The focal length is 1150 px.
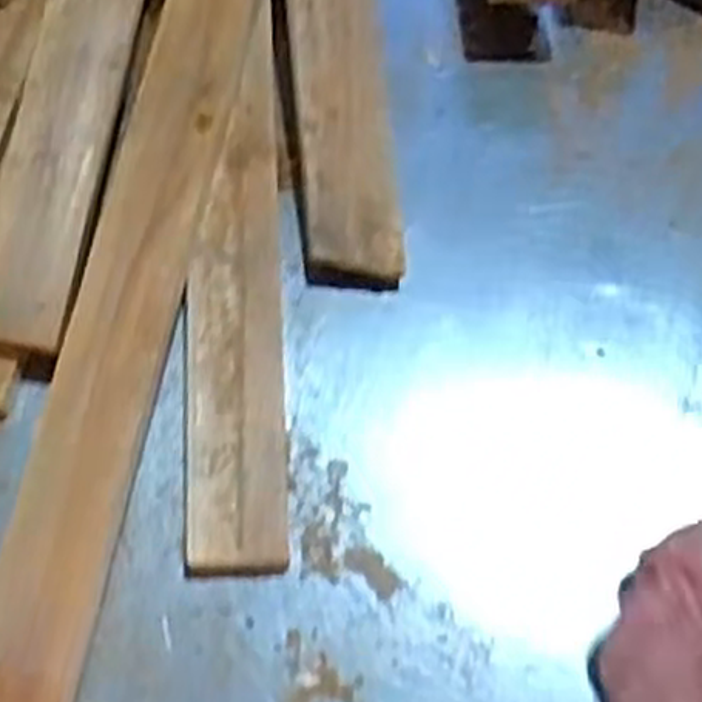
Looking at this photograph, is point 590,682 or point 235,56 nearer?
point 590,682

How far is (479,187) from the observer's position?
663mm

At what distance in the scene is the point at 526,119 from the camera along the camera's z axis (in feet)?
2.263

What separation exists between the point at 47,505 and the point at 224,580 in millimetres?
96

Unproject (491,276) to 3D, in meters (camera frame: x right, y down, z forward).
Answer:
(0.079, -0.042, 0.644)

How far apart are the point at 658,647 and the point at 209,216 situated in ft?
1.066

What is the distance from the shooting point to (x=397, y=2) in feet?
2.294

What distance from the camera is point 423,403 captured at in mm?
620

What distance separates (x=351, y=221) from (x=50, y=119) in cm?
17.7

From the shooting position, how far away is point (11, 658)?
0.539 meters

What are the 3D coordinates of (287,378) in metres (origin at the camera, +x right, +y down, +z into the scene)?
(-0.035, 0.015, 0.637)

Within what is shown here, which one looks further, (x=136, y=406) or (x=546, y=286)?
(x=546, y=286)

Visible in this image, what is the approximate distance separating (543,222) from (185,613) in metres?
0.294

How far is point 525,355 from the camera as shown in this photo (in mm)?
630

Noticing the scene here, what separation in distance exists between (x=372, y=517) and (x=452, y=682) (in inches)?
3.52

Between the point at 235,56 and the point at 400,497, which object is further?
the point at 235,56

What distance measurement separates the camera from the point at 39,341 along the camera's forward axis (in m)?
0.605

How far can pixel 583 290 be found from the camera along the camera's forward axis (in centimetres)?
64.5

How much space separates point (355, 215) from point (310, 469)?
14.1cm

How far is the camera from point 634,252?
65.8 cm

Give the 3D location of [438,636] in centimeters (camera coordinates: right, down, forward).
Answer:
(4.3, 14.0, 57.5)
